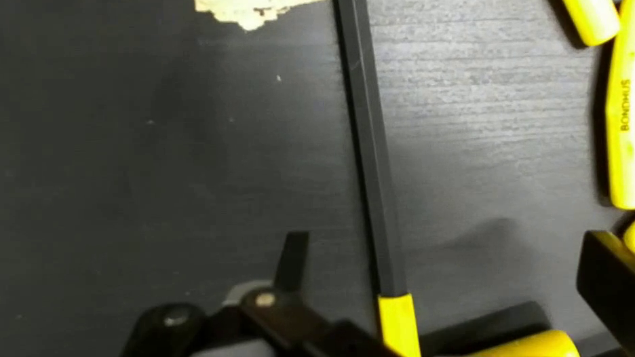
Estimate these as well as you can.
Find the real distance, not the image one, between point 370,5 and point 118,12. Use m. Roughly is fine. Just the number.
0.09
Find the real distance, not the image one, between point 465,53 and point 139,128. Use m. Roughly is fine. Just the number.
0.12
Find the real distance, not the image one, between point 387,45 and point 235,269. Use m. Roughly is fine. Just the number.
0.10
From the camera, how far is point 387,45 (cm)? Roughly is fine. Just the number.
18
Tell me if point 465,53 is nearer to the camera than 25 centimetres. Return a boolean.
True
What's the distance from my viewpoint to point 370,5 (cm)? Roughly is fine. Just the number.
18
